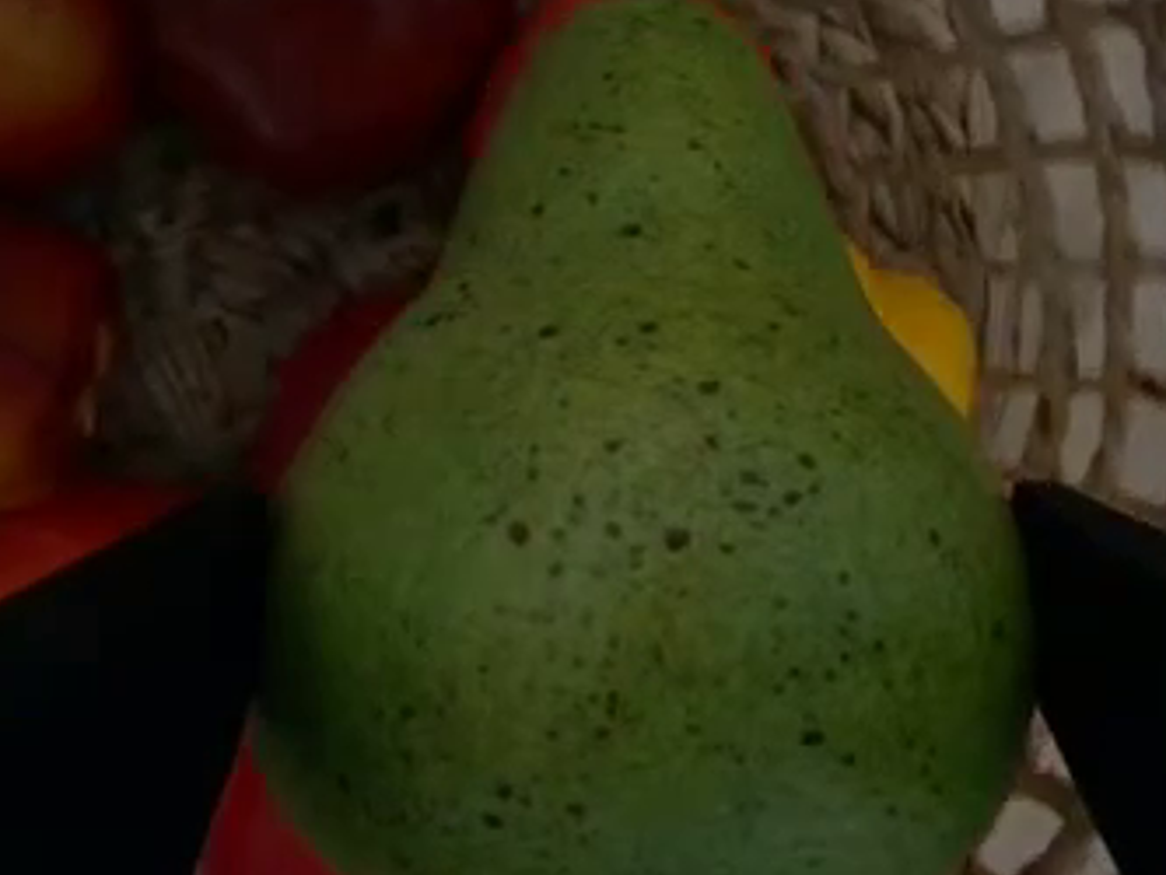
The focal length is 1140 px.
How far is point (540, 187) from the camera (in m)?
0.112
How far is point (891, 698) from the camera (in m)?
0.085
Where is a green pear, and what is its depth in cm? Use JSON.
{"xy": [632, 498], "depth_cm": 8.5}
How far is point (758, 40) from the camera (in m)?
0.300
